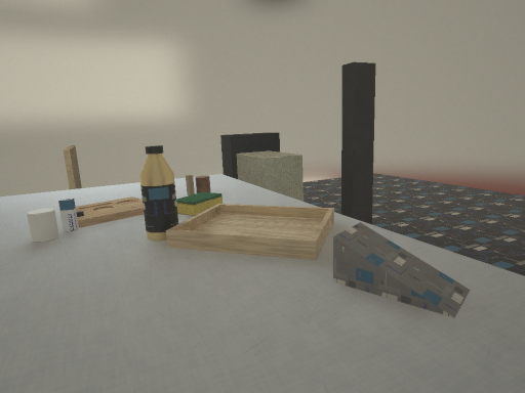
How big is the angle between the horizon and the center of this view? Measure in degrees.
12
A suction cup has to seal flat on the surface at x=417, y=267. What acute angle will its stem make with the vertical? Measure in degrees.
24
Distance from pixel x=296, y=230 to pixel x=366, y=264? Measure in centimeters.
22.3
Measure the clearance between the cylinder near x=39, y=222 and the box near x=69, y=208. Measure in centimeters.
1.9
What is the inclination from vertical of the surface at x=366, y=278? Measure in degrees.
0
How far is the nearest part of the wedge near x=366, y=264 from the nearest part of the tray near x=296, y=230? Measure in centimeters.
5.4
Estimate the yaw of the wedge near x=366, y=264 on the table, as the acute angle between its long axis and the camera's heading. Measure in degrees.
49
